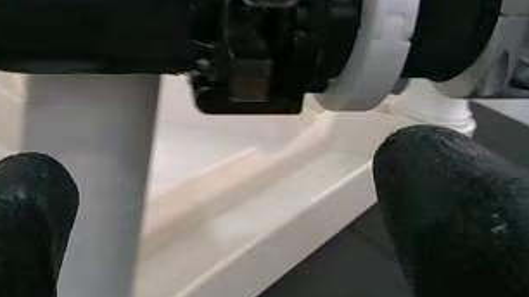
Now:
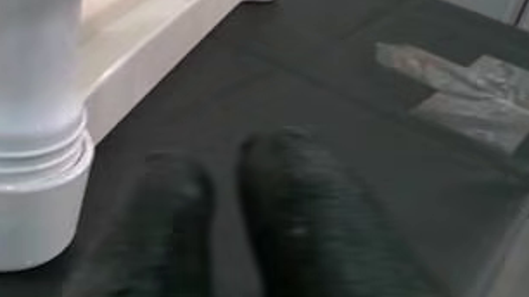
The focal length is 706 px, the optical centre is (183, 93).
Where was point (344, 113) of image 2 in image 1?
out of view
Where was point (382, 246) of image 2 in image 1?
on the gripper
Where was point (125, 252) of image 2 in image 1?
on the gripper
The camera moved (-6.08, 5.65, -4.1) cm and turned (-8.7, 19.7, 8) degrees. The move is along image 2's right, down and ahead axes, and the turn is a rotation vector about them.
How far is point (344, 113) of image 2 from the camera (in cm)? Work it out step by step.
In image 1: out of view, so can't triangulate
Depth by eye ≈ 40.8 cm
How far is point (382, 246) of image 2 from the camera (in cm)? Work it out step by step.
In image 1: it moves with the camera, so can't triangulate
Depth by eye ≈ 6.7 cm
